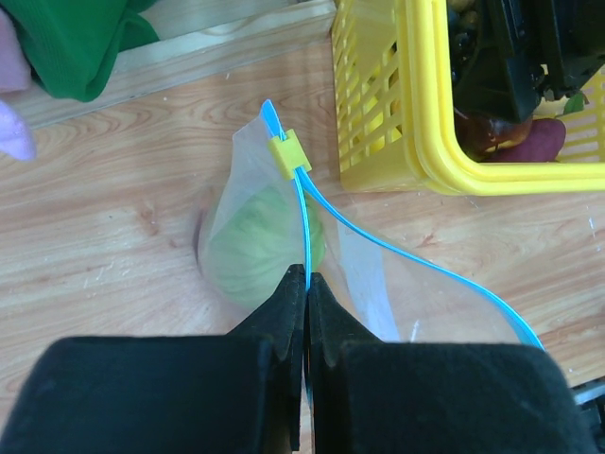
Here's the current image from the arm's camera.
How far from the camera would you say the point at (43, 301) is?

32.7 cm

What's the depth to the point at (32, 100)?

29.0 cm

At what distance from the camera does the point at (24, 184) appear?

32.8 cm

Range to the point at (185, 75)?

34.3 cm

